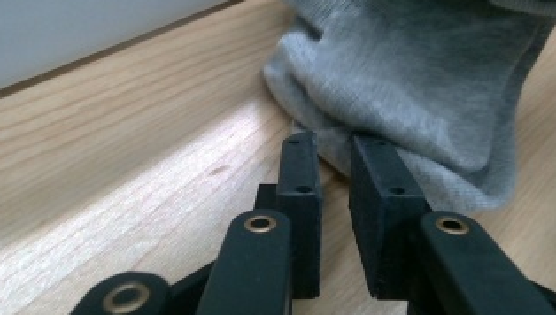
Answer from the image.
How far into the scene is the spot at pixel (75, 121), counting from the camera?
11.6 cm

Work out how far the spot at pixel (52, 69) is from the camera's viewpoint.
11.9 cm

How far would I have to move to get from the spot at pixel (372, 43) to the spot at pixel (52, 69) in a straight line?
9.6 cm

